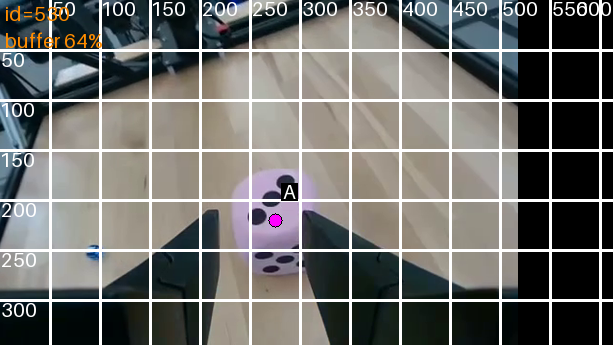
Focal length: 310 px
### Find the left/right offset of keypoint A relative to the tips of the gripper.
2.5 cm right.

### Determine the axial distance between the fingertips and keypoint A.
Approx. 14.1 cm.

